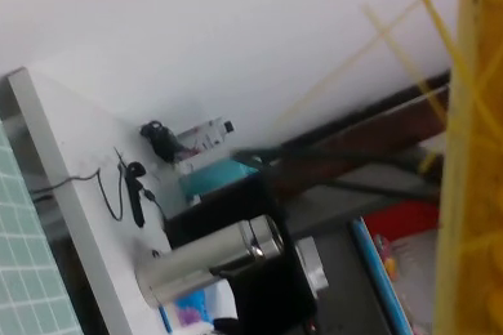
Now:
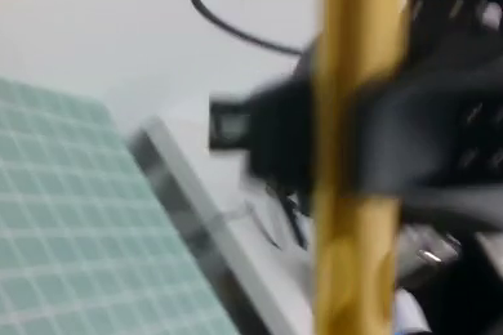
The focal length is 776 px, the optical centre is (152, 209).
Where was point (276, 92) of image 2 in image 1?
moved
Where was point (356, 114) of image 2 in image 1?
moved
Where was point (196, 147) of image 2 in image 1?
[57, 104]
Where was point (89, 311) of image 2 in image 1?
out of view
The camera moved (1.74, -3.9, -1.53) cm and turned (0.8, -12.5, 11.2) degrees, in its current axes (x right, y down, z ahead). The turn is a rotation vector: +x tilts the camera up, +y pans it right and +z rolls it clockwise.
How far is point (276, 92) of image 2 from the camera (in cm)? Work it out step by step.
Match in image 1: it moved, so can't triangulate
Estimated depth ≈ 21.0 cm
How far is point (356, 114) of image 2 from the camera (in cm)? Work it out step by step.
Match in image 1: it moved, so can't triangulate
Estimated depth ≈ 19.3 cm
